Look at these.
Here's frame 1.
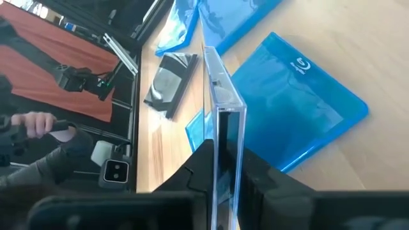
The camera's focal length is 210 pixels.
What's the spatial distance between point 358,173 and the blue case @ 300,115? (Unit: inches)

roughly 2.3 in

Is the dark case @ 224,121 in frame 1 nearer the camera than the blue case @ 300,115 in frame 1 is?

Yes.

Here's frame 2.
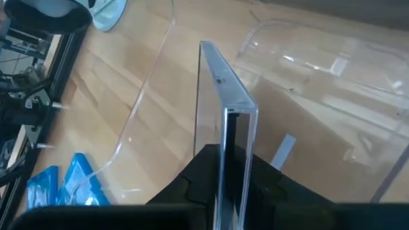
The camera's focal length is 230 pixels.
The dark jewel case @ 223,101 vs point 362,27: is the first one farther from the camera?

No.

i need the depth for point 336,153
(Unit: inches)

It's 6.8 in away.

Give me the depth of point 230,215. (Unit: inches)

3.4 in from the camera.

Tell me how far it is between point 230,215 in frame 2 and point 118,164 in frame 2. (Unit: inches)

Roughly 11.7 in in a straight line.

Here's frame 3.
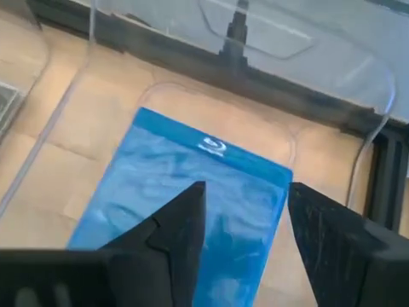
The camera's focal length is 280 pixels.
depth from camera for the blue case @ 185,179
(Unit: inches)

Estimated at 7.8 in.

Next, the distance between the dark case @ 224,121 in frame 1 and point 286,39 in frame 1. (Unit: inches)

About 7.6 in.

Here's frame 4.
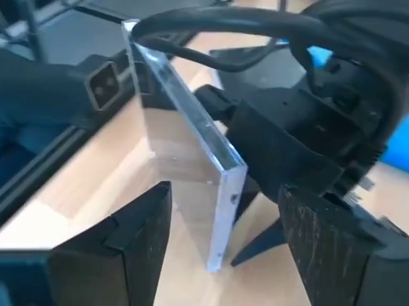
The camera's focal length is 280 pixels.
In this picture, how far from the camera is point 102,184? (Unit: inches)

Point 102,184 sits about 10.1 in away.

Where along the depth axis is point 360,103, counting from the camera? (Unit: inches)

5.1 in, roughly.

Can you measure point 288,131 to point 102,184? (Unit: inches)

Best guess: 7.7 in.

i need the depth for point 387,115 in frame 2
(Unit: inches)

Close to 6.2 in.

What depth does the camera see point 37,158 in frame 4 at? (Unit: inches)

Estimated at 10.4 in.

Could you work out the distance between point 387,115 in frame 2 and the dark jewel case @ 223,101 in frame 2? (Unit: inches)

5.6 in or so.

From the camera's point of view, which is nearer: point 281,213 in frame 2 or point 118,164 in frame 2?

Point 281,213 in frame 2.

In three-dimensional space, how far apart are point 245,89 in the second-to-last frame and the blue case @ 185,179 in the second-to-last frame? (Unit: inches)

Looks like 3.7 in.

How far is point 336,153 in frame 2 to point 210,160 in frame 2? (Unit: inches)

Roughly 5.2 in.

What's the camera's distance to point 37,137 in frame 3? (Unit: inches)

Estimated at 8.8 in.

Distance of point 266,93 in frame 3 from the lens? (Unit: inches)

9.2 in from the camera.

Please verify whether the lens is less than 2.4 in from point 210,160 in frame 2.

No.

